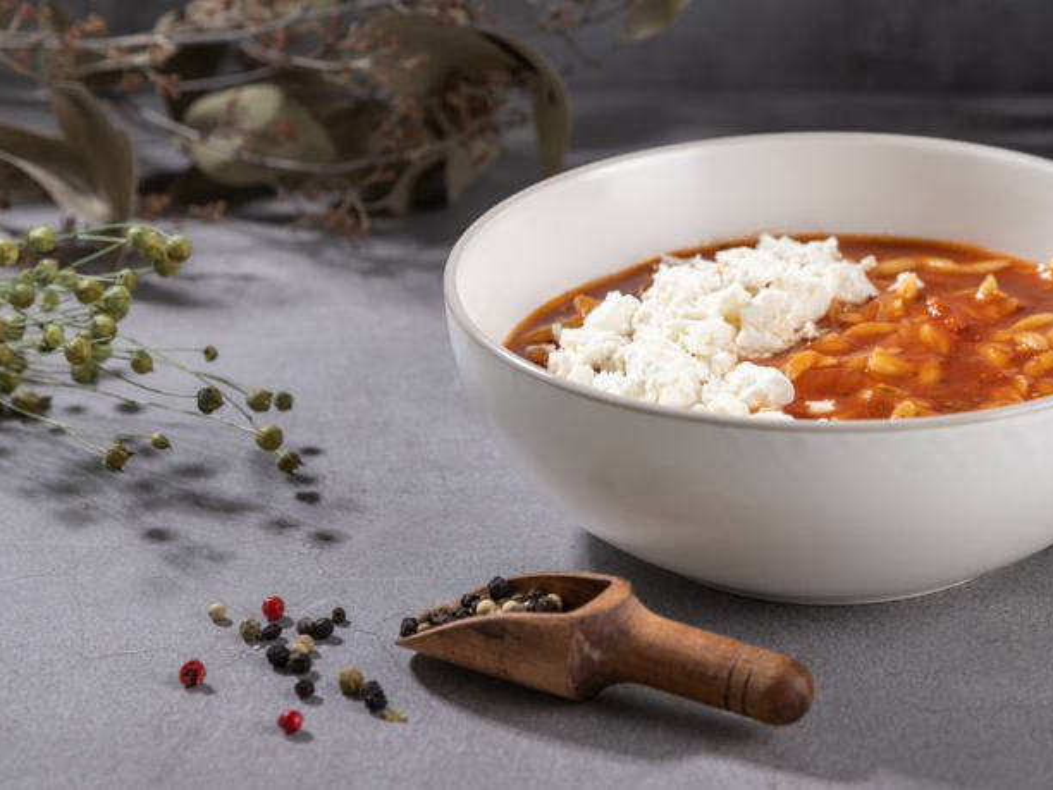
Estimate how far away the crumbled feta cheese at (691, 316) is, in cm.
71.8
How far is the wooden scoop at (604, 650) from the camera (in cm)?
65.1
